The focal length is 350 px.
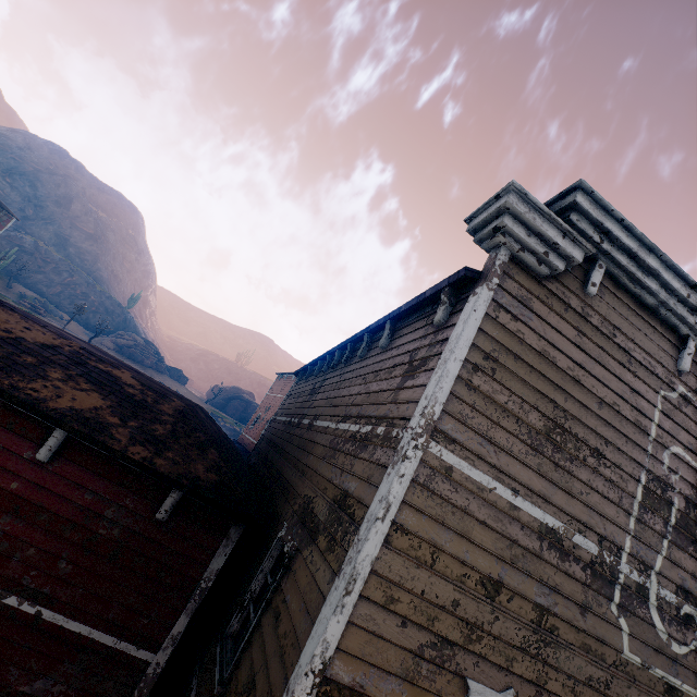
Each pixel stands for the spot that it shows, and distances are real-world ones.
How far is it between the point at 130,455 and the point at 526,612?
207 inches

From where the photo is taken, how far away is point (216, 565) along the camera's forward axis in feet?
17.3

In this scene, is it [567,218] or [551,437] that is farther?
[567,218]

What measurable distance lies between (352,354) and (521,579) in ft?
17.8

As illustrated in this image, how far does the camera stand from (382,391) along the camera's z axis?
198 inches

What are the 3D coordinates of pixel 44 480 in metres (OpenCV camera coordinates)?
(-4.18, 1.82, 4.79)

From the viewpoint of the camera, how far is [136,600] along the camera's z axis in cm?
489

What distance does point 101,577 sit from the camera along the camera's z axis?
4820 millimetres

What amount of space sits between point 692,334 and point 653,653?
4.13 m

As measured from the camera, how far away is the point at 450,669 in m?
3.21

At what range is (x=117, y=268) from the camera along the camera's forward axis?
6938 centimetres

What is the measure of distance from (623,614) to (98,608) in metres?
6.59

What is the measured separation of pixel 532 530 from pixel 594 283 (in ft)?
10.6

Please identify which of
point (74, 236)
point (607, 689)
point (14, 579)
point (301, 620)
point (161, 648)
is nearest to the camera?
point (301, 620)

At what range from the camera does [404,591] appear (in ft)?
10.5

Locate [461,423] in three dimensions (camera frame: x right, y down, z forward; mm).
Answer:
(1202, 795, 3715)

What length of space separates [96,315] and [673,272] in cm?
6513

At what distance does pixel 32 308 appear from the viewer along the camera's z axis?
121 ft

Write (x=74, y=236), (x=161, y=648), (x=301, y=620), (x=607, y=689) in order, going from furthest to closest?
(x=74, y=236)
(x=161, y=648)
(x=607, y=689)
(x=301, y=620)

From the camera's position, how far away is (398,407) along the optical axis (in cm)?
423

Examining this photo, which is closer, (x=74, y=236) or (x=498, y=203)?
(x=498, y=203)

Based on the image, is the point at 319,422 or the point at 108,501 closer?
the point at 108,501

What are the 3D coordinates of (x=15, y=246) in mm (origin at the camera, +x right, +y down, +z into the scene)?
(-47406, -14509, 49656)
